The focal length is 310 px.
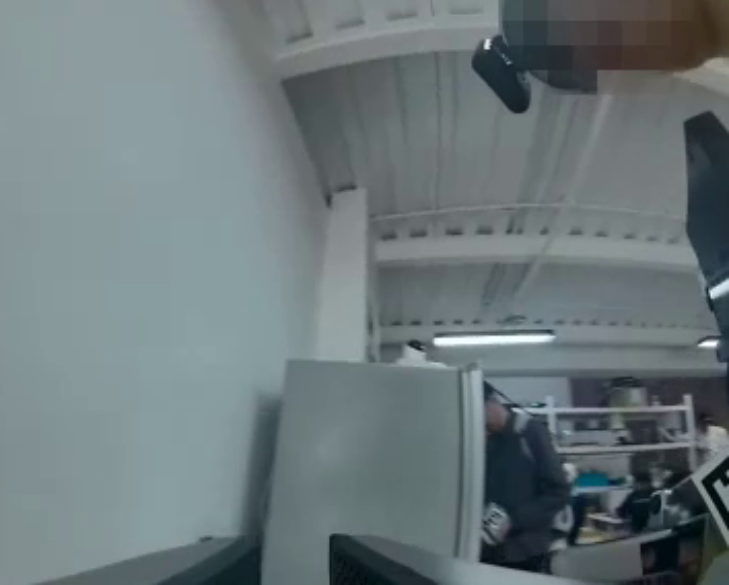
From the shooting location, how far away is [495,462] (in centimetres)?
126.1

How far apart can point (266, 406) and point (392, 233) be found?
1.942m

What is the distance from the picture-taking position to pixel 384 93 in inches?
64.25

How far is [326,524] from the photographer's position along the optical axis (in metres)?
0.610

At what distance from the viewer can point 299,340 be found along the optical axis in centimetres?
129.4

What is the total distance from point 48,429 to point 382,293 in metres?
3.110

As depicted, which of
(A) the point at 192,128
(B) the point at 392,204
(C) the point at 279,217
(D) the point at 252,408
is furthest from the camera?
(B) the point at 392,204

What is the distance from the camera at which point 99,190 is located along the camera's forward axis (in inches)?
15.15

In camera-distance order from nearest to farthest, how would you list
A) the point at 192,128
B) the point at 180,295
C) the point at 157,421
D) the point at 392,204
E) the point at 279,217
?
1. the point at 157,421
2. the point at 180,295
3. the point at 192,128
4. the point at 279,217
5. the point at 392,204

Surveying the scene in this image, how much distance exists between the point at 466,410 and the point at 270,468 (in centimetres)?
64.5

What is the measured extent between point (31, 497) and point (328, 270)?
66.23 inches

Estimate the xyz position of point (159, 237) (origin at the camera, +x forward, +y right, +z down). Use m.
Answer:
(0.517, -0.372, -0.121)

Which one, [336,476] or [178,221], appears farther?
[336,476]

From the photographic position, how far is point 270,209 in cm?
109.9

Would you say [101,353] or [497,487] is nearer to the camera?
[101,353]

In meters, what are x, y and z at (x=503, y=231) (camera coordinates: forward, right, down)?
(2.495, 1.087, -0.502)

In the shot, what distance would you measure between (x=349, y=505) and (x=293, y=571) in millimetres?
221

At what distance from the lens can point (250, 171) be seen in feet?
3.125

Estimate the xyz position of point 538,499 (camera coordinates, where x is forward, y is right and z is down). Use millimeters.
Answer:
(1085, 790, 819)

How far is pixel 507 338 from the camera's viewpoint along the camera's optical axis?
9.665 feet

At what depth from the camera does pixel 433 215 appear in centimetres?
239.0

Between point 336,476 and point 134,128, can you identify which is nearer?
point 134,128

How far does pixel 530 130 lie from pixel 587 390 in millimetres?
3310
